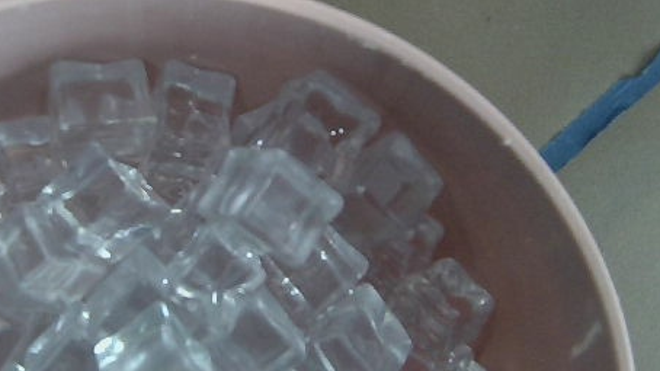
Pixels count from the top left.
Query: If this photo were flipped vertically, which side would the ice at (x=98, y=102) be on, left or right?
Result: left
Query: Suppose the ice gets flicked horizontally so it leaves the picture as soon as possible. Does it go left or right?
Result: left
